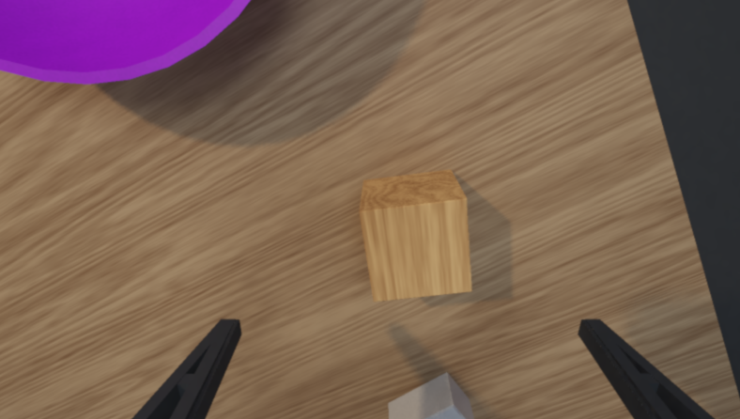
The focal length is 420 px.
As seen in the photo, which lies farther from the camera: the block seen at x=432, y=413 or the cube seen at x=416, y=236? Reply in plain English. Ranking the block seen at x=432, y=413 and the cube seen at x=416, y=236 by depth, the farther comes out as the block.
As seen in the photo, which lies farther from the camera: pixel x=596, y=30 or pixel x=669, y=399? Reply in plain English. Ranking pixel x=596, y=30 and pixel x=669, y=399 by depth, the farther comes out as pixel x=596, y=30.
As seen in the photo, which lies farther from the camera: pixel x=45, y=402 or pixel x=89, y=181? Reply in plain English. Ranking pixel x=45, y=402 and pixel x=89, y=181 by depth, the farther comes out as pixel x=45, y=402.
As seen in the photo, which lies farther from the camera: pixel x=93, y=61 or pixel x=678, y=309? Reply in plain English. Ranking pixel x=93, y=61 and pixel x=678, y=309 by depth, the farther comes out as pixel x=678, y=309.
